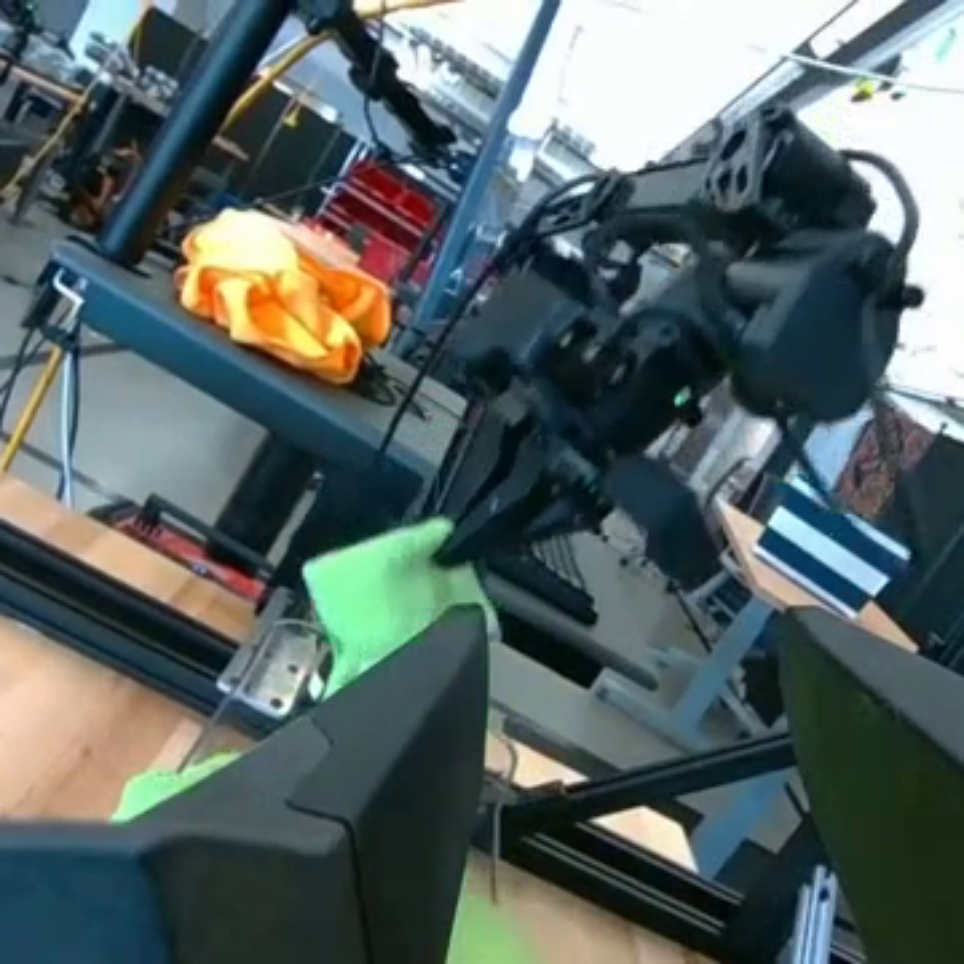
How long is it, the cloth at pixel x=303, y=309?
8.6 inches
